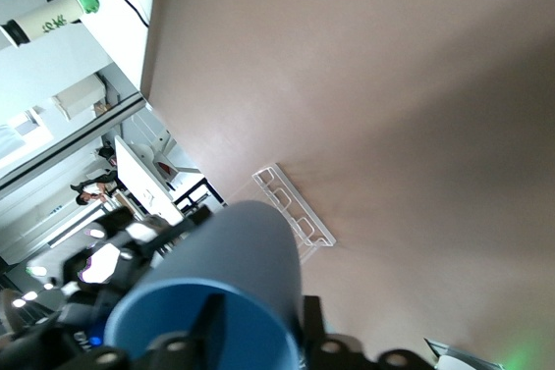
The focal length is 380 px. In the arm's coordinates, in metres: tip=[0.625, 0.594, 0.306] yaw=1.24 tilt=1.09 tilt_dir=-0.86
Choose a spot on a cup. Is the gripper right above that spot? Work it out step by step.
Cup: at (258, 246)
Where the gripper would land: (302, 277)
Offset right in the image: about -0.020 m
Offset up in the image: about 0.014 m
Image right, in the arm's axes = (cos(yaw), sin(yaw)) = (cos(1.24), sin(1.24)) = (0.325, 0.946)
Image up, in the arm's axes = (-sin(yaw), cos(yaw)) = (-0.946, 0.325)
Move = offset right * image right + offset up * image up = -0.020 * (0.325, 0.946) + 0.014 * (-0.946, 0.325) = (-0.020, -0.014) m
New position = tip + move = (0.625, 0.594) + (-0.020, -0.014) = (0.605, 0.580) m
Distance to move = sqrt((-0.020)^2 + (-0.014)^2) = 0.024 m
Lined up (within 0.02 m)? 0.024 >= 0.02, so no
